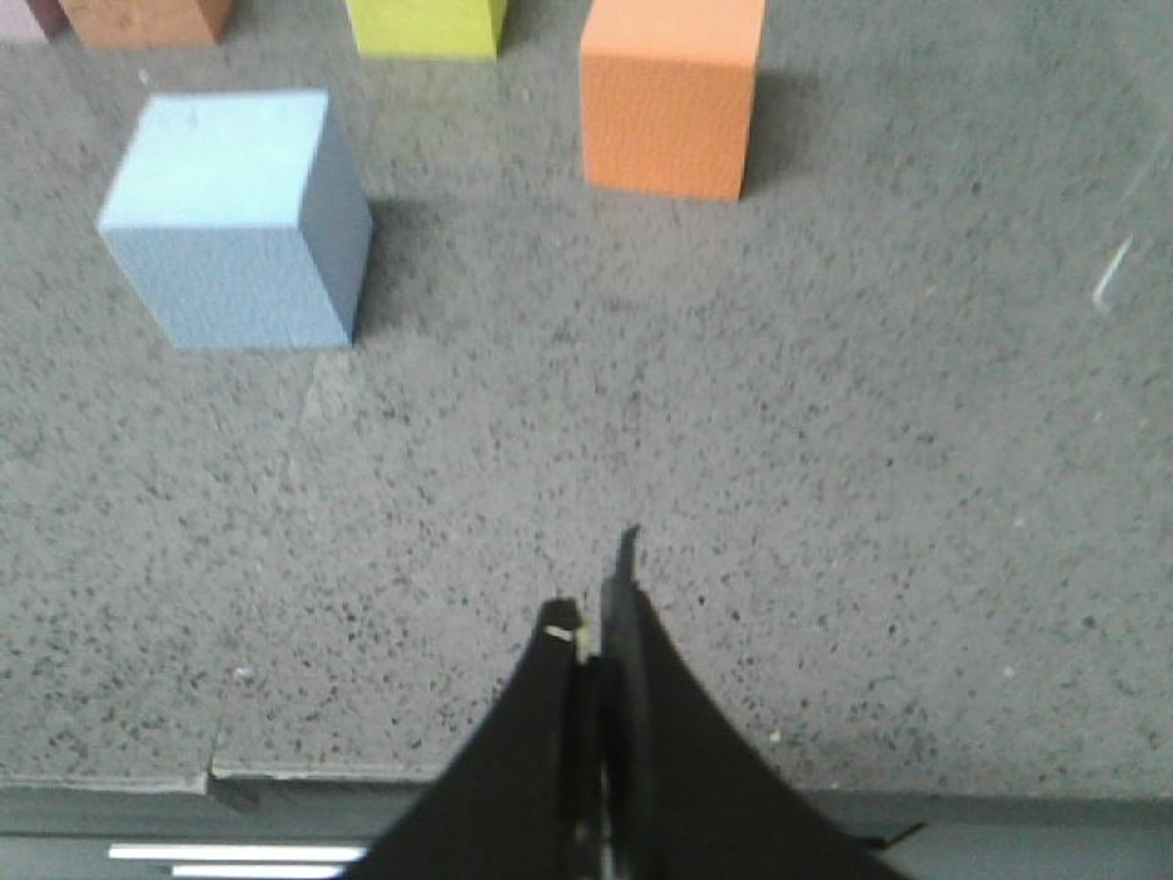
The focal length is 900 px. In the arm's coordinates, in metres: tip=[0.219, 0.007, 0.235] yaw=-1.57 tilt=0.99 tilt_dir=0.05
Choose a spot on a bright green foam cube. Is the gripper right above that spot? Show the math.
Bright green foam cube: pixel (426, 32)
Where the gripper would land: (639, 859)
Offset right in the picture ≈ -0.078 m
Offset up in the picture ≈ 0.323 m
Picture right, in the arm's axes = (cos(yaw), sin(yaw)) = (cos(-1.57), sin(-1.57)) = (0.001, -1.000)
Picture up, in the arm's axes = (-sin(yaw), cos(yaw)) = (1.000, 0.001)
Move = offset right * picture right + offset up * picture up = -0.078 * (0.001, -1.000) + 0.323 * (1.000, 0.001) = (0.323, 0.078) m
New position = tip + move = (0.219, 0.007) + (0.323, 0.078) = (0.542, 0.085) m
Distance to move = sqrt(0.323^2 + 0.078^2) = 0.332 m
Lined up (within 0.02 m)? 0.332 >= 0.02, so no
